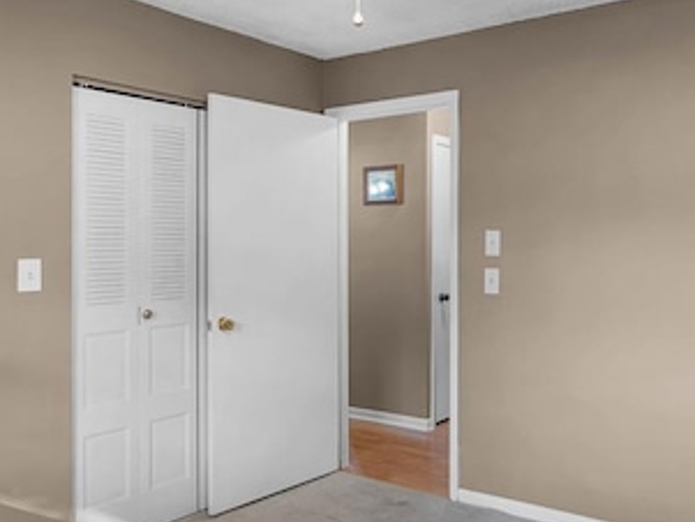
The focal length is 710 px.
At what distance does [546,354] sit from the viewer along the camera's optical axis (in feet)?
10.6

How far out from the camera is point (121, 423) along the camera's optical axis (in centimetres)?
335

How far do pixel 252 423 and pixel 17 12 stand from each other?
2.09 meters

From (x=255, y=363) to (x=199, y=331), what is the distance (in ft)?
1.05

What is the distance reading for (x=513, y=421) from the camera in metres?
3.34

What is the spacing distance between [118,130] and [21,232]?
612mm

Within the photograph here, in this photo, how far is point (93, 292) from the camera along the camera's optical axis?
3246 mm

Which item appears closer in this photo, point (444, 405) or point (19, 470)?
point (19, 470)

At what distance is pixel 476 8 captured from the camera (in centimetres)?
316

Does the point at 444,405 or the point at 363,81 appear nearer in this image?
the point at 363,81

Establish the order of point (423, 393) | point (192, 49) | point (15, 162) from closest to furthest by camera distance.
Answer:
1. point (15, 162)
2. point (192, 49)
3. point (423, 393)

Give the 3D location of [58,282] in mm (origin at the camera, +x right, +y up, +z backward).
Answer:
(-1135, -86, -3118)

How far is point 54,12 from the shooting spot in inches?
121

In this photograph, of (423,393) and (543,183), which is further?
(423,393)

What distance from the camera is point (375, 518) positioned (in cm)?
340

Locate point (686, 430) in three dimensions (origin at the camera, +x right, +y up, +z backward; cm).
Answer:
(141, -71, -276)

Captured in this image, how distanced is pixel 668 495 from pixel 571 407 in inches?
21.7

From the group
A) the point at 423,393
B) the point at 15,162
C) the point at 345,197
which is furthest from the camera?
the point at 423,393

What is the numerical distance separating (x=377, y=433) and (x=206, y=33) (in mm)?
2805

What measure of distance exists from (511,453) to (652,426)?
738mm

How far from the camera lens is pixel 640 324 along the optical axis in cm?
289

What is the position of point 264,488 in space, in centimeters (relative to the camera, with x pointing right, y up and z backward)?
(-40, -116, -377)

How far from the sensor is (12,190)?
298 cm
